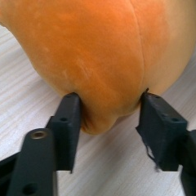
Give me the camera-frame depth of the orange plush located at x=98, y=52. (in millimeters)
Around 77 millimeters.
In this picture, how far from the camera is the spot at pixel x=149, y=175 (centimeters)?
Around 12.3 centimeters.
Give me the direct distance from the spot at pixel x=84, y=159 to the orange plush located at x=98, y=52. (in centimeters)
Around 8.1 centimeters.
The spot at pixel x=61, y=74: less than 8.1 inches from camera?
Yes.
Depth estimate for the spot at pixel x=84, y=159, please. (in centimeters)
Around 12.7 centimeters.
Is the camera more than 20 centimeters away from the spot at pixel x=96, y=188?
No.
